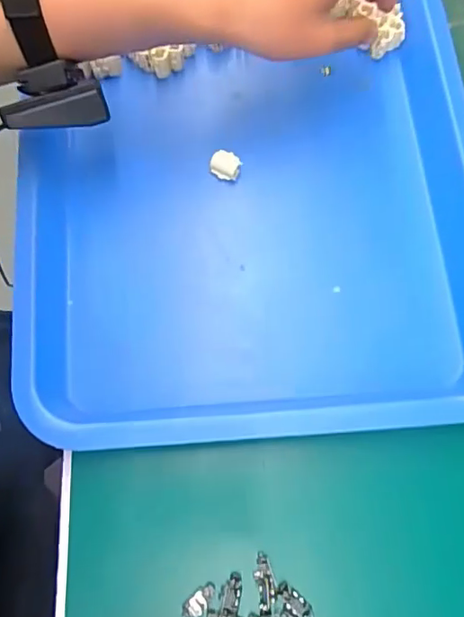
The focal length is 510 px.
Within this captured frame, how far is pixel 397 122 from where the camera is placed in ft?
1.466

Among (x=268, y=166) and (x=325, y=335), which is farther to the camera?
(x=268, y=166)

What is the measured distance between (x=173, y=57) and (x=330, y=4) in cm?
14.3

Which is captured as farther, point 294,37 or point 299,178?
point 299,178

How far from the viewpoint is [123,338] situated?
38.6 cm

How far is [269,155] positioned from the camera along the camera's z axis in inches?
17.18

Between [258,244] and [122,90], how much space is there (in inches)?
7.41

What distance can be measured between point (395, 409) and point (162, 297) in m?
0.186

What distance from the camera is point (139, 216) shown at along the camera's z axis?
0.418 meters

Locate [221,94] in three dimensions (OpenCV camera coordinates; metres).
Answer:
(-0.010, -0.181, 0.443)

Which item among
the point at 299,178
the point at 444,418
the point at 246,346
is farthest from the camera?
the point at 299,178

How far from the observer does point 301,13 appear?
1.106 feet

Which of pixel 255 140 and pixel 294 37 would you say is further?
pixel 255 140

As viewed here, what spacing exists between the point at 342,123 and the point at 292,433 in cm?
26.7

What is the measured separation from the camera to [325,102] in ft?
1.464

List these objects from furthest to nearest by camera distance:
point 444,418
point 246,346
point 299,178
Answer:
1. point 299,178
2. point 246,346
3. point 444,418

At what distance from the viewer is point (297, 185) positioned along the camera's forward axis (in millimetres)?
430

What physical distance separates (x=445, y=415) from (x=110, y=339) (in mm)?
238

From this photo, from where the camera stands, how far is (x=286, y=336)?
1.261 ft

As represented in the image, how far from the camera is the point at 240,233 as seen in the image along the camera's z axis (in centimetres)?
41.4

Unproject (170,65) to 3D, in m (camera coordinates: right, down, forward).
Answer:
(-0.053, -0.205, 0.438)

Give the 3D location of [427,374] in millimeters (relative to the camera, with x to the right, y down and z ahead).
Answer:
(136, 47, 368)

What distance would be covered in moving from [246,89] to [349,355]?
0.788 feet
